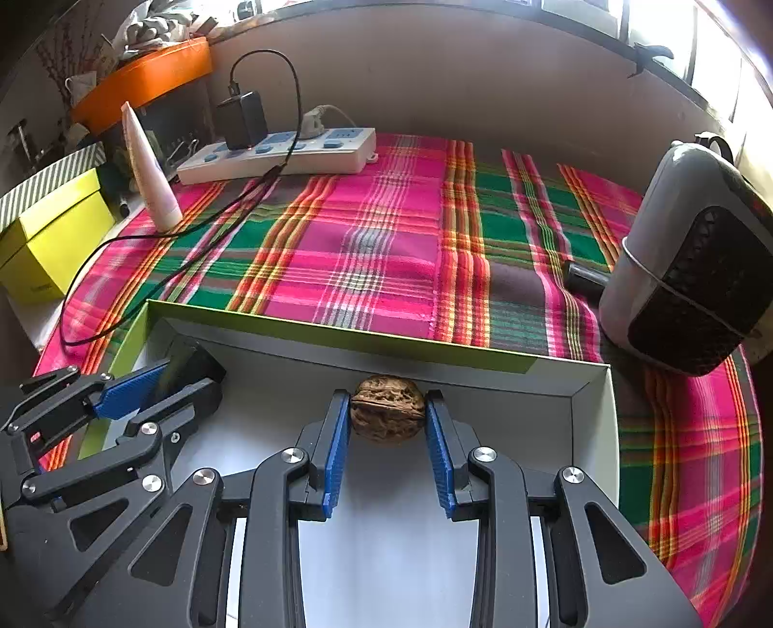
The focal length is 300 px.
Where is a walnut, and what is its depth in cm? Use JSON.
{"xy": [388, 409], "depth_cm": 10.5}
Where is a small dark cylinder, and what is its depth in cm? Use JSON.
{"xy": [585, 278], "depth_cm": 16.7}
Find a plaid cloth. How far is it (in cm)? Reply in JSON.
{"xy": [387, 241], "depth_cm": 19.6}
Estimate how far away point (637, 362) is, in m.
0.136
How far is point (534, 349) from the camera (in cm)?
14.8
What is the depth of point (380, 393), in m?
0.109
